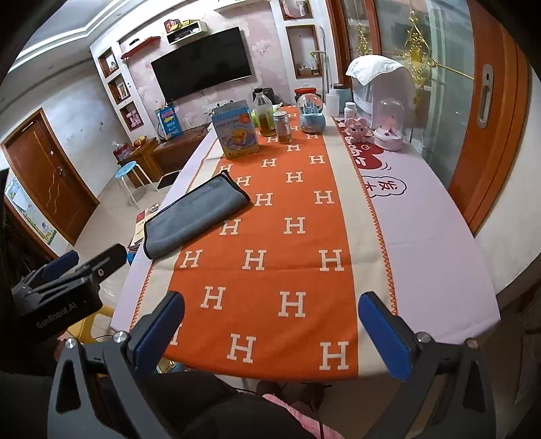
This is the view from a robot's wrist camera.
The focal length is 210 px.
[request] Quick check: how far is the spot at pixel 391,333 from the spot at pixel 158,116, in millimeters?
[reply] About 2930mm, straight-line.
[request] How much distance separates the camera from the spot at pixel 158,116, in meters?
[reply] The depth is 2.062m.
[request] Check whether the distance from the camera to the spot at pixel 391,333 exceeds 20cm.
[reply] Nope.
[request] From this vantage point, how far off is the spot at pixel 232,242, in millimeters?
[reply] Around 450mm.
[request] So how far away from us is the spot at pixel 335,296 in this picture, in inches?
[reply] Roughly 12.9in from the viewpoint.
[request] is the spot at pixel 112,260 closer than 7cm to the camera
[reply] Nope.
